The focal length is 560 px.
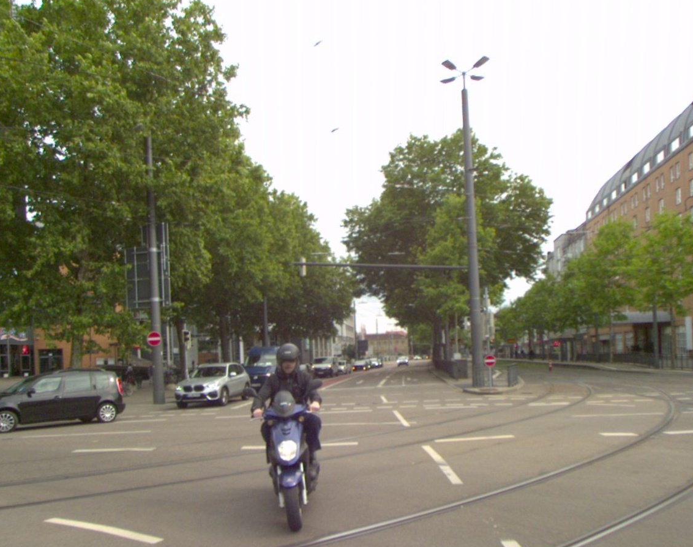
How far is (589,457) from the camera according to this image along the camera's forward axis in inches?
327

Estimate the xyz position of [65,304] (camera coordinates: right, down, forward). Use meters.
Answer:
(-11.92, 1.39, 23.56)

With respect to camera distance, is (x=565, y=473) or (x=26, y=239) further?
(x=26, y=239)

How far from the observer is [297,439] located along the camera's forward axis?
5.13 meters

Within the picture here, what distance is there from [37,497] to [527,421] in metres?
10.4

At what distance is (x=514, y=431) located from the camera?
37.3 ft

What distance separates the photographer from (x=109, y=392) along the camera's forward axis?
15817 mm

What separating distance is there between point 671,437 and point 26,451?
1257 cm

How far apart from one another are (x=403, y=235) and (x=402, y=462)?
125 feet

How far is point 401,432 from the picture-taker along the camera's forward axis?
11.8 meters

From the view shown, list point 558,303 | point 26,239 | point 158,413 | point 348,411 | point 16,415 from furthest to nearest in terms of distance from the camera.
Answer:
1. point 558,303
2. point 26,239
3. point 158,413
4. point 348,411
5. point 16,415

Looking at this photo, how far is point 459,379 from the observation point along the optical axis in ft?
93.3

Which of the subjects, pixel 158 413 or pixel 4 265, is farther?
pixel 4 265

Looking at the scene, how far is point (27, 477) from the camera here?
26.7 feet

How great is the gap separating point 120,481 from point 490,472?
534 centimetres

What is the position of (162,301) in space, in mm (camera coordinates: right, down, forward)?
(-7823, 1288, 23562)

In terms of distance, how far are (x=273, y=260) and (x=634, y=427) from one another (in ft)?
104

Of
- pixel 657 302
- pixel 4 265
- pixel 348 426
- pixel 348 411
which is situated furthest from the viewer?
pixel 657 302

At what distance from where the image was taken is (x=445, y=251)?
114 feet

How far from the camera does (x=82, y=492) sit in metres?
7.06

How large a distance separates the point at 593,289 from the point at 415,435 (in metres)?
39.0

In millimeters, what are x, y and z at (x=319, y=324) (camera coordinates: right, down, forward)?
(-3366, 6500, 68283)

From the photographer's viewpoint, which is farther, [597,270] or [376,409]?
[597,270]
